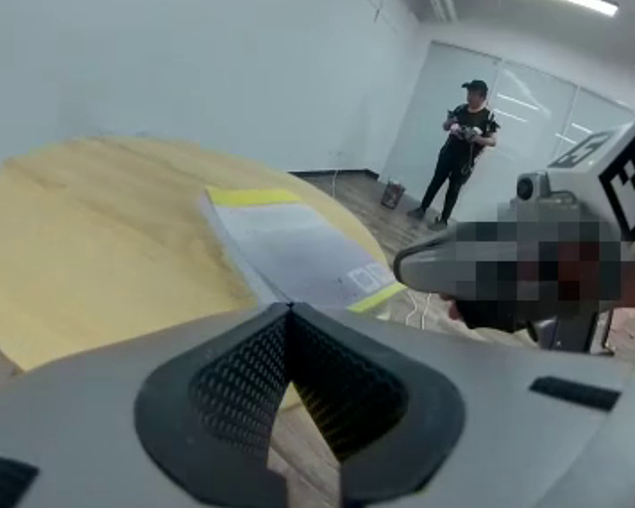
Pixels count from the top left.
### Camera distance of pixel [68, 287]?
Approximately 0.171 m

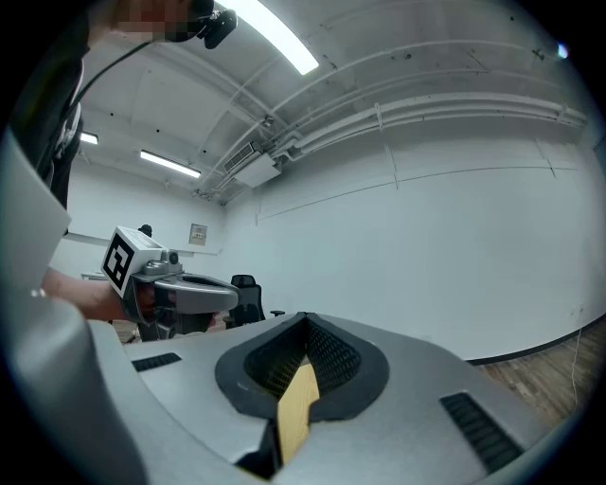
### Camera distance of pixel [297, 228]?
Approximately 2.193 m

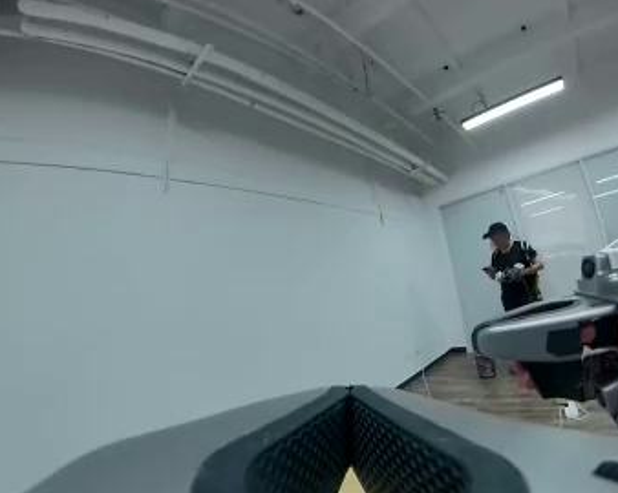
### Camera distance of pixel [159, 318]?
Approximately 1.516 m

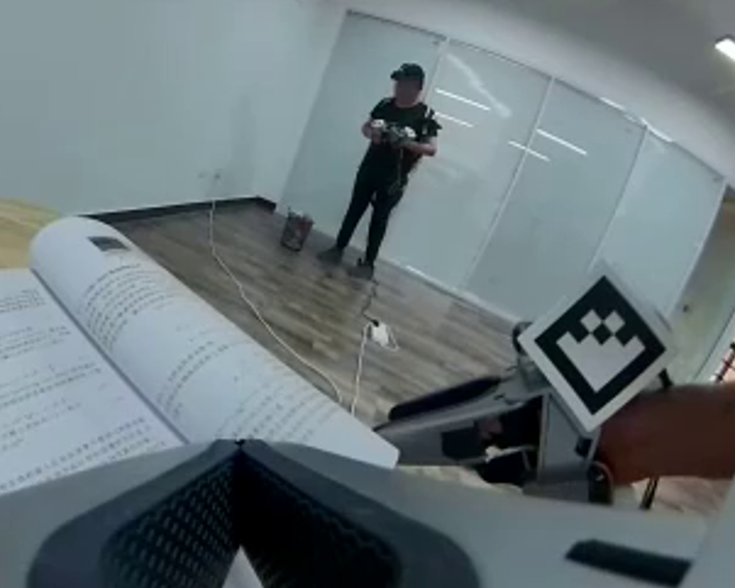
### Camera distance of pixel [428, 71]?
Approximately 3.386 m

